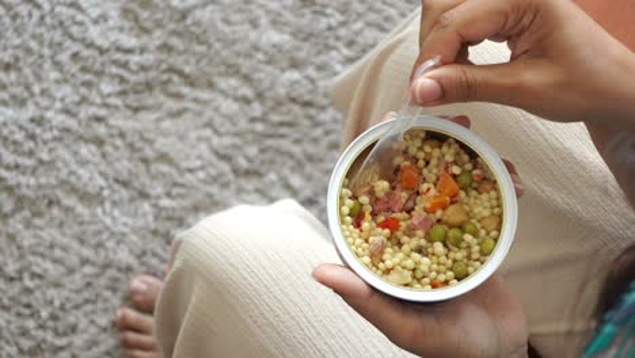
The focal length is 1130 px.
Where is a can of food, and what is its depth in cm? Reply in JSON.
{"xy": [425, 212], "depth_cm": 52.8}
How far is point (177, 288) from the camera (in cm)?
65.6
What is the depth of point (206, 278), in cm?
61.5
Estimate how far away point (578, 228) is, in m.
0.584
